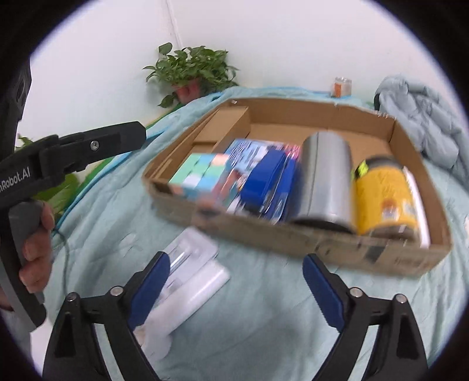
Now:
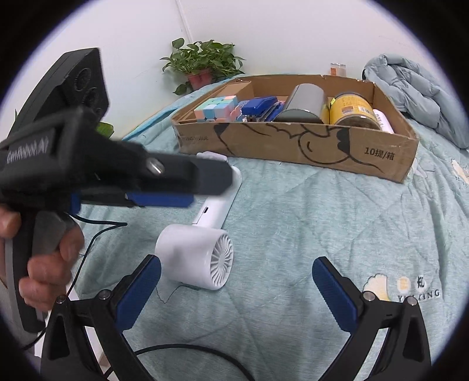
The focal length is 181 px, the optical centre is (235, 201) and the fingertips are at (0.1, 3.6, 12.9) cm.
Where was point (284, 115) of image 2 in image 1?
[303, 218]
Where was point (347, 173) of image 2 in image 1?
[364, 274]
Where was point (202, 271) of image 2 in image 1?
out of view
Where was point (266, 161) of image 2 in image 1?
[268, 257]
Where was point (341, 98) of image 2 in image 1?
[376, 172]
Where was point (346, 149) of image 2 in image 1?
[372, 258]
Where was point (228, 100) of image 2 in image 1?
[218, 169]
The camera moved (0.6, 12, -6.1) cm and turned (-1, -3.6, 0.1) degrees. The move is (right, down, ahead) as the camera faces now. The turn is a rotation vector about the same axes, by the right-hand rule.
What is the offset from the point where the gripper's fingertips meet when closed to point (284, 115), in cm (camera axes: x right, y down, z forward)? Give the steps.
In image 1: (303, 218)
Lens distortion: too large to triangulate
Depth by eye ≈ 21.1 cm
Right of the camera ≈ 6.4 cm
Down from the camera ≈ -11.4 cm
Offset = (right, down, depth) - fingertips = (6.4, -11.4, 21.1) - (0.1, 3.6, 12.9) = (6.3, -15.0, 8.2) cm
Between the fingers? no
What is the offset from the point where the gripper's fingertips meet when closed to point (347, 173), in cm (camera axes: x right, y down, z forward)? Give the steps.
In image 1: (364, 274)
Lens distortion: too large to triangulate
Depth by eye ≈ 21.4 cm
Right of the camera ≈ 15.5 cm
Down from the camera ≈ -4.0 cm
Offset = (right, down, depth) - fingertips = (15.5, -4.0, 21.4) - (0.1, 3.6, 12.9) = (15.4, -7.6, 8.5) cm
Between the fingers? no
